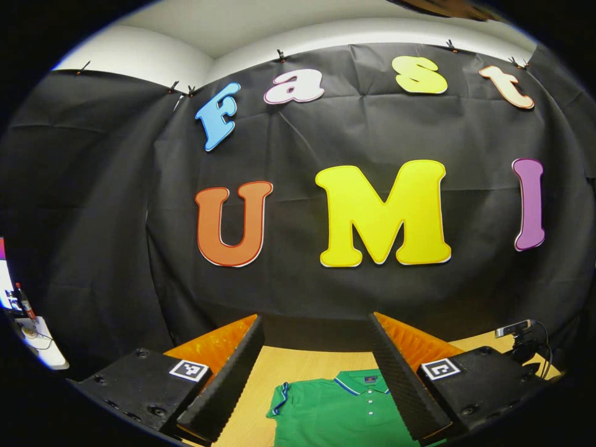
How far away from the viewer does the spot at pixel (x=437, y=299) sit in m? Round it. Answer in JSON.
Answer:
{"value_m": 0.37}
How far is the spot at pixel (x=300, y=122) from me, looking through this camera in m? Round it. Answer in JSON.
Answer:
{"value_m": 0.50}
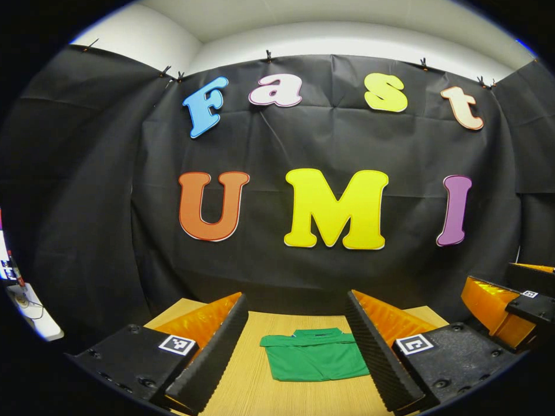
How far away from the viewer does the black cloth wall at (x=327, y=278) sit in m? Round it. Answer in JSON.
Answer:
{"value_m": 0.48}
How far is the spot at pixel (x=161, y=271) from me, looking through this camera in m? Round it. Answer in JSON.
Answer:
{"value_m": 0.54}
